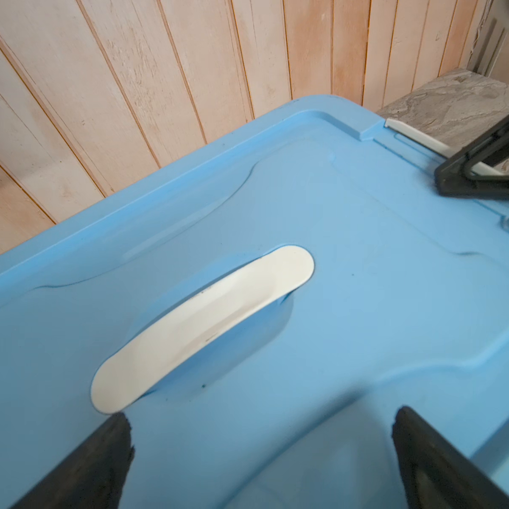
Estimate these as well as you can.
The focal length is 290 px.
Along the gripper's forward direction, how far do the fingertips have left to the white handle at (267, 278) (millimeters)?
around 60 millimeters
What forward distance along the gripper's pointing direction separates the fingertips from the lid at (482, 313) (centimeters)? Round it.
around 3 centimeters
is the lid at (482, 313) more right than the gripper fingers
yes
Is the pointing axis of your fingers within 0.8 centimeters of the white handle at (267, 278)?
no
